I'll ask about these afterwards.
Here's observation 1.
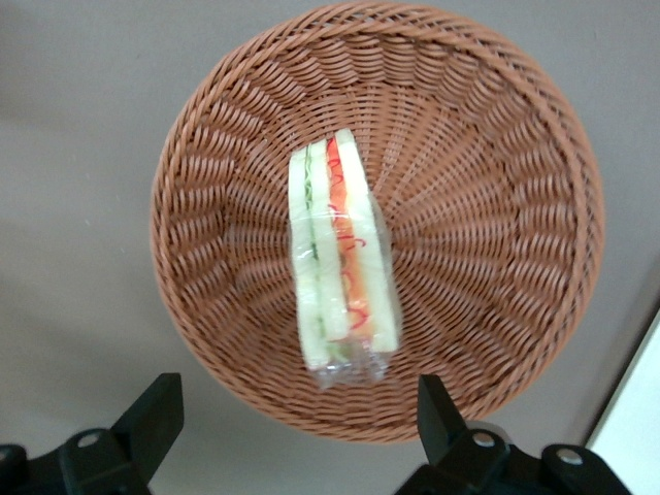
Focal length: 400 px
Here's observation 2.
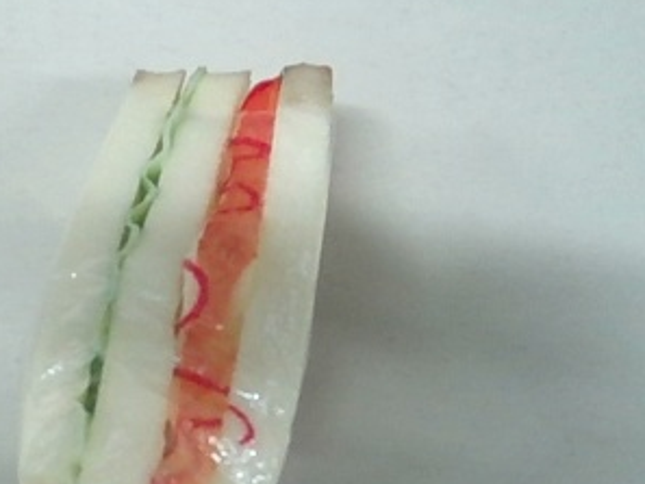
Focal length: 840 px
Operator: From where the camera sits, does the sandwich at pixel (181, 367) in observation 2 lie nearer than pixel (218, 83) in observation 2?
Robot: Yep.
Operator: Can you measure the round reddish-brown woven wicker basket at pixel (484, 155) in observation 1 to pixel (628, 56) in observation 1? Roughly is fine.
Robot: 4 inches.
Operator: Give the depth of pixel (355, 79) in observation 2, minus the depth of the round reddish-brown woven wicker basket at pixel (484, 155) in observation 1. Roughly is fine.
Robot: -2 inches.
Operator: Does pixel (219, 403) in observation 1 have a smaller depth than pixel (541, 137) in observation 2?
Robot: Nope.
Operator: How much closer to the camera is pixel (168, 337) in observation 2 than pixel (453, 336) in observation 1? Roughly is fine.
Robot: 7 inches.
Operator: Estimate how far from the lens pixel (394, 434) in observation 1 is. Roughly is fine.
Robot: 12 inches.
